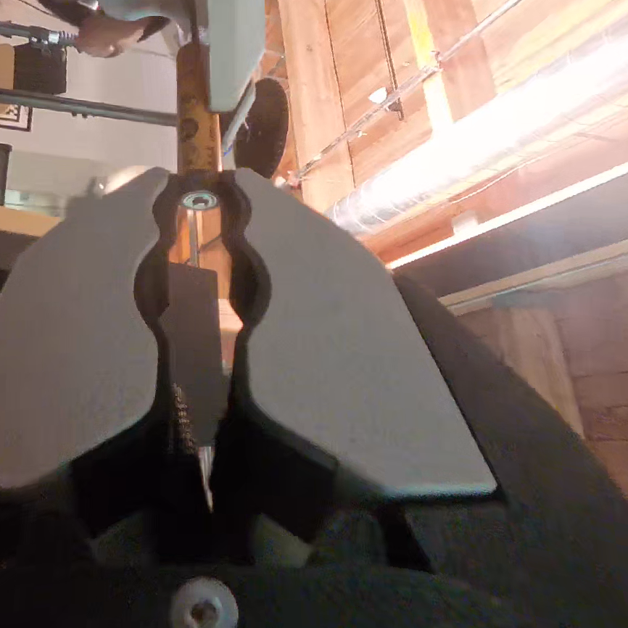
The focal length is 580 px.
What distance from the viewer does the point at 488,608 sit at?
0.060 metres

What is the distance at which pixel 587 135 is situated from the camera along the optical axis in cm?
263.3

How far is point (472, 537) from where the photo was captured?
6.9 cm

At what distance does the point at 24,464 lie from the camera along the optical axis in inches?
2.55

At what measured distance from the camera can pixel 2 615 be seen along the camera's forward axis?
51 mm

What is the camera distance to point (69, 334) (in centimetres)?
7.9

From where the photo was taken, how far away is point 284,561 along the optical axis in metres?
0.082

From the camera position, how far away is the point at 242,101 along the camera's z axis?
0.137 m
